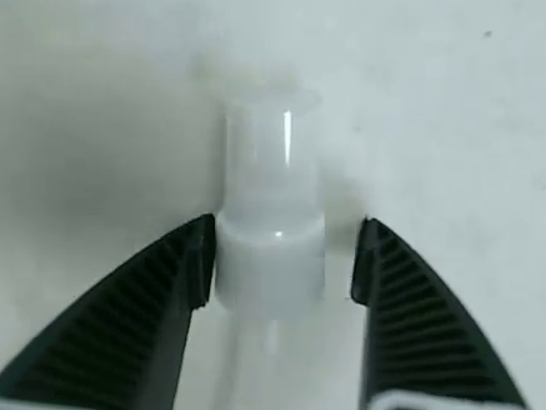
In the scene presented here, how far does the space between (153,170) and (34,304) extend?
0.054 metres

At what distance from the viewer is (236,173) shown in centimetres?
12.9

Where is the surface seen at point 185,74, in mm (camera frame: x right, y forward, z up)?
(-21, 132, 31)

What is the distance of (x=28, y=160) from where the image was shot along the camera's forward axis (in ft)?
0.463

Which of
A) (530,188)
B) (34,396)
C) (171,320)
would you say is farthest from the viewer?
(530,188)

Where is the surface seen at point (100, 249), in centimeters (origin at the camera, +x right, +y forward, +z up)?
(-4.6, 15.1, -1.2)

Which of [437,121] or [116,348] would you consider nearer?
[116,348]

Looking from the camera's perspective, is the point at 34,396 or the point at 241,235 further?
the point at 241,235

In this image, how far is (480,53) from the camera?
126 mm

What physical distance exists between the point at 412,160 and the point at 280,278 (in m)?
0.044

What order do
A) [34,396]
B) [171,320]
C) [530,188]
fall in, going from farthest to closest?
[530,188], [171,320], [34,396]

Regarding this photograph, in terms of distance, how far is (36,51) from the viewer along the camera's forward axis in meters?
0.130

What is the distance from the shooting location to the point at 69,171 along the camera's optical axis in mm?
143

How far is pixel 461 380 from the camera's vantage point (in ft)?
0.284

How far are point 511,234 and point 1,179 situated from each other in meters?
0.132

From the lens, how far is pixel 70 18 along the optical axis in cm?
12.7

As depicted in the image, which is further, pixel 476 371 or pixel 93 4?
pixel 93 4

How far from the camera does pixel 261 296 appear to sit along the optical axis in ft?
0.434

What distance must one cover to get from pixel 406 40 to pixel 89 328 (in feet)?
0.292

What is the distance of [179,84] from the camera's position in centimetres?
13.3

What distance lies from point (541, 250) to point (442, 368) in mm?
75

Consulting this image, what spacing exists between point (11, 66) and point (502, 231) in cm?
12.9

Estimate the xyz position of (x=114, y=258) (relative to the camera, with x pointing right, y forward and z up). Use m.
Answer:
(-0.043, 0.152, -0.014)
